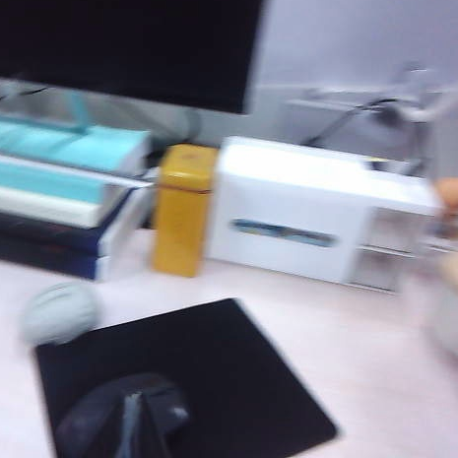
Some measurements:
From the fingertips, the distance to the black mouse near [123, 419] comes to 0.4 inches.
